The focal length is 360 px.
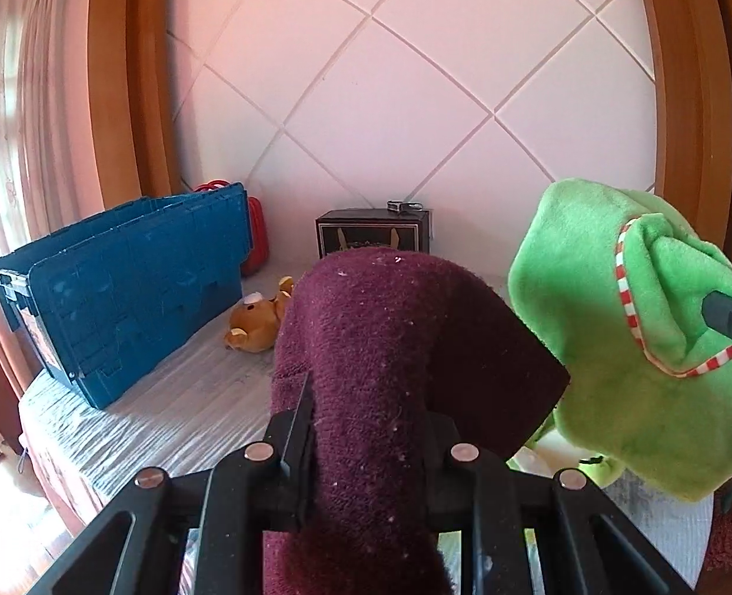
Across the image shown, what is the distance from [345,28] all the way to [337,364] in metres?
0.977

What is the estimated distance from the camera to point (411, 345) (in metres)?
0.102

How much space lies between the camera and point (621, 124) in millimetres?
648

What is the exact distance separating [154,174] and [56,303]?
83.8 centimetres

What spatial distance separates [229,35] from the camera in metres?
0.844

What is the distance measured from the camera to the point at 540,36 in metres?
0.622

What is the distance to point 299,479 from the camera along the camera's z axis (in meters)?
0.073

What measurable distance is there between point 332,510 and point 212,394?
1.843 ft

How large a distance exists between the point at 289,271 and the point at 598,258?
998 millimetres

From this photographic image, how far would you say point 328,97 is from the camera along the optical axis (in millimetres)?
866

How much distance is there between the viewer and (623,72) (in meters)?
0.584

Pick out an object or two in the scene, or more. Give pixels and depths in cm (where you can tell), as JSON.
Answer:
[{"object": "blue plastic crate", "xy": [124, 293], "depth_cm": 51.1}, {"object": "brown plush bear", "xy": [256, 326], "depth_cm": 62.5}, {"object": "thick maroon towel", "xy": [395, 329], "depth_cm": 10.4}, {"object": "dark gift bag", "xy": [374, 235], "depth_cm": 85.2}, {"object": "green cloth", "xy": [636, 329]}, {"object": "red bag", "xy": [256, 235]}]

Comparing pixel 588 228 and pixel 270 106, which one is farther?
pixel 270 106

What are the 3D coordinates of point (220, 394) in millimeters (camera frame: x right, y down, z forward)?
(-243, 162, 561)

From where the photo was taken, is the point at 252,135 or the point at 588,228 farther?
the point at 252,135

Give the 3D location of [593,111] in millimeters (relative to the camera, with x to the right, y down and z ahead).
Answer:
(548, -441, 662)

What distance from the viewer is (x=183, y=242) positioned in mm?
640

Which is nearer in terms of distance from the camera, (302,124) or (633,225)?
(633,225)
